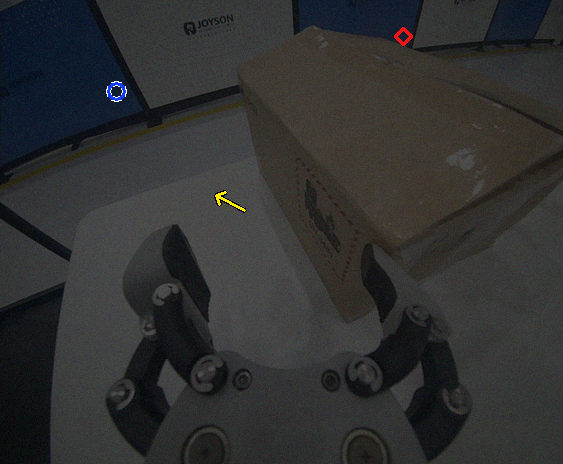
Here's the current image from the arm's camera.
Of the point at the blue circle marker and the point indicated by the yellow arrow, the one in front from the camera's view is the point indicated by the yellow arrow.
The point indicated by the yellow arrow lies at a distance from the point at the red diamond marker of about 327 cm.
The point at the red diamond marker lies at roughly 225 cm from the camera.
